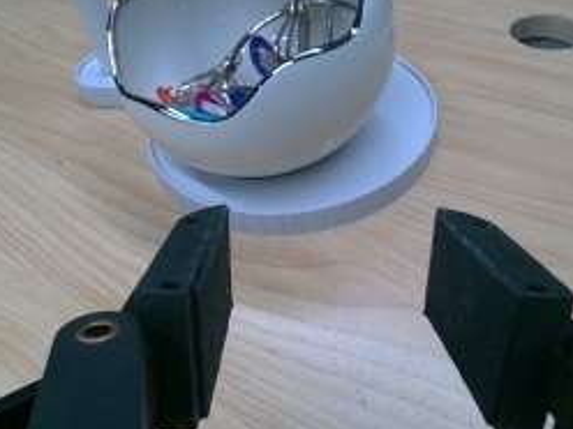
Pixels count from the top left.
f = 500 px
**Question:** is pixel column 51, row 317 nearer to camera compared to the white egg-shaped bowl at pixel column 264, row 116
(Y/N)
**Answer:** N.

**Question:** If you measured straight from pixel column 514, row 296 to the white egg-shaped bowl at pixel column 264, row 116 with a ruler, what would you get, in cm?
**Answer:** Estimated: 14.3 cm.

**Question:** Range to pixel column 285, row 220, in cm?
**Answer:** Pixel column 285, row 220 sits about 24.4 cm away.

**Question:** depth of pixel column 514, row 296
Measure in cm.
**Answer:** It's 7.3 cm away.

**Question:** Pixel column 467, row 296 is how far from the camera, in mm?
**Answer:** The depth is 87 mm.

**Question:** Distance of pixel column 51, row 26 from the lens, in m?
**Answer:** Approximately 0.450 m.

